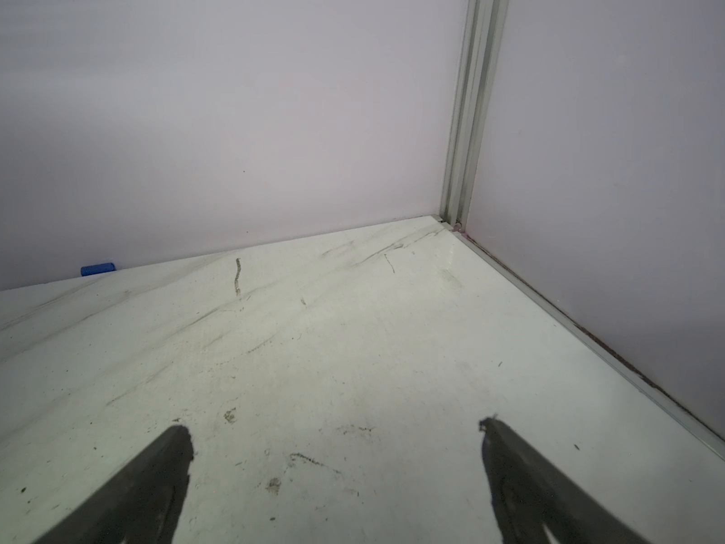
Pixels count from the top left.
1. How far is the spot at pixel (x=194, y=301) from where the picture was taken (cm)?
30.1
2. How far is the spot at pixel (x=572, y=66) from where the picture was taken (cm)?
30.7
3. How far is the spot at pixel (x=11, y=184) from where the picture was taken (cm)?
29.1
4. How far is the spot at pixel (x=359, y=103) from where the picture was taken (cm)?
38.1
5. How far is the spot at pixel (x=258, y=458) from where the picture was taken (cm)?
18.8
